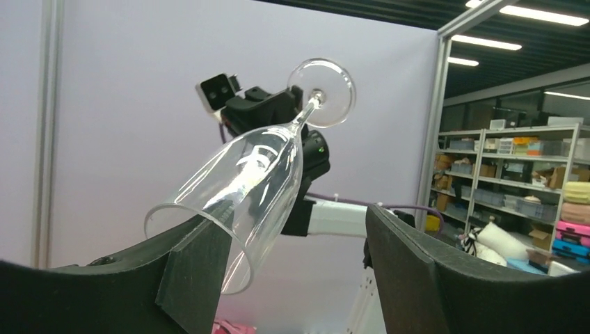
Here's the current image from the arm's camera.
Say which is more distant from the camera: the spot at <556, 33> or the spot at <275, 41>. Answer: the spot at <556, 33>
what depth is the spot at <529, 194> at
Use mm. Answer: 3979 millimetres
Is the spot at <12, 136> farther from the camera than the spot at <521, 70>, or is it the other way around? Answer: the spot at <521, 70>
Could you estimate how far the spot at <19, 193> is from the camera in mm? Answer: 715 millimetres
